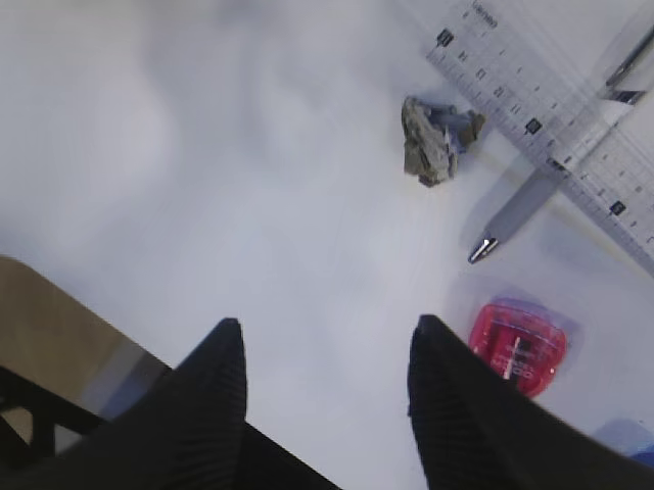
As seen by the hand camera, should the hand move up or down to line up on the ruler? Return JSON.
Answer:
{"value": "up"}
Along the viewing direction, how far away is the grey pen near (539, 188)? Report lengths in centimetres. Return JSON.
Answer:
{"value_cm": 21.5}
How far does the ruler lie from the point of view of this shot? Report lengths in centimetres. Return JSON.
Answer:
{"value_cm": 20.7}
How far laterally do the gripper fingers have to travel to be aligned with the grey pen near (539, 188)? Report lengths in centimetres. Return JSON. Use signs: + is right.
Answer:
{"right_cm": 9.4}
